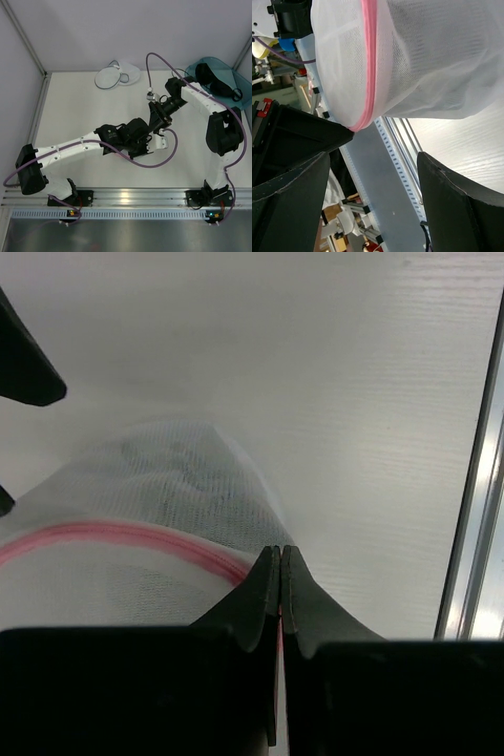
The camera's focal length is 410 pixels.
Question: Pixel 468,677 from pixel 432,298, distance? Answer in millimetres. Return JSON.
Answer: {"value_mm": 272}

Question: Pixel 342,427 from pixel 425,571, distance? Answer in millimetres. Return JSON.
Answer: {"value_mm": 118}

Question: Pixel 38,291 from pixel 312,599, distance? Answer in millimetres. Return JSON.
Answer: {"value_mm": 298}

Question: Tell me the distance from the viewpoint to pixel 427,284. Answer in millimetres. Return JSON.
Answer: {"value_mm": 242}

Question: Say the depth of pixel 38,291. Answer in millimetres. Return JSON.
Answer: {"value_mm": 285}

Question: Depth to pixel 432,298, please. Answer in millimetres. Return JSON.
Answer: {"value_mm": 244}

